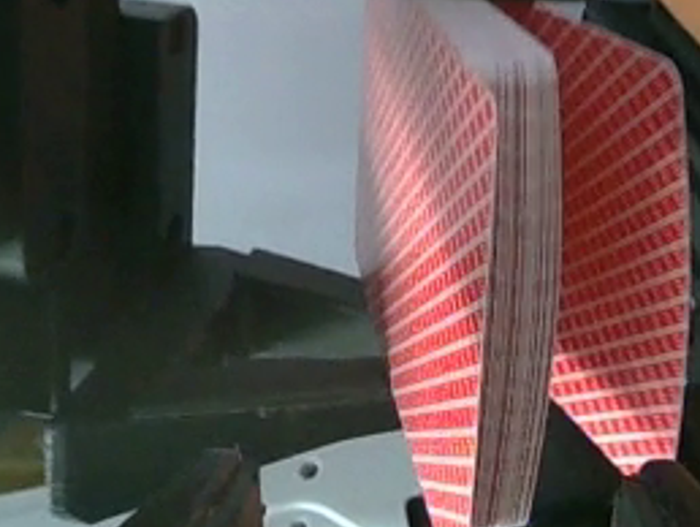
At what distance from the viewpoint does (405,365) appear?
163 mm

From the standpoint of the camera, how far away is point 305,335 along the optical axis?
0.203 metres

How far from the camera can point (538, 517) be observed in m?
0.321

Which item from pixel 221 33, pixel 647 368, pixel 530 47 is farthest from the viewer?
pixel 221 33

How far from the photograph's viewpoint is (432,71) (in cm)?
13.8

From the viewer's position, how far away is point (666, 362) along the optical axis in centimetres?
13.4

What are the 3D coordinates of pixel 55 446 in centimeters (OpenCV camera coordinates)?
(-4.5, 2.7, 17.0)

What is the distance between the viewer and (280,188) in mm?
676

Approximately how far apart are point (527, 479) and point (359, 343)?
0.069m

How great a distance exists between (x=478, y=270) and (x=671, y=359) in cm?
2.8

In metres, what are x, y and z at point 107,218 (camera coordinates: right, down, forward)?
(-0.041, -0.008, 0.185)

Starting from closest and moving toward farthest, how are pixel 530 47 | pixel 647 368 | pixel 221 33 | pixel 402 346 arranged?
pixel 530 47 → pixel 647 368 → pixel 402 346 → pixel 221 33

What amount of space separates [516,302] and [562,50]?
37mm

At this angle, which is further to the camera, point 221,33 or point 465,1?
point 221,33

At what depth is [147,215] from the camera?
0.195 meters

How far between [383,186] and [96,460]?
0.061m

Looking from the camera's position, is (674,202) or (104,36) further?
(104,36)

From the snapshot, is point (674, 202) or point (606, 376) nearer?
point (674, 202)

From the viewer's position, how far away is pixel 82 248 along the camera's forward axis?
0.174 meters

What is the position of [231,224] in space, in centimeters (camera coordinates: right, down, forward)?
(-7.4, -2.6, 69.1)

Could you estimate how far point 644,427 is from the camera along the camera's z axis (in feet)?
0.467

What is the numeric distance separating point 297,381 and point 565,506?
0.539 feet

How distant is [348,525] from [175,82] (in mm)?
176
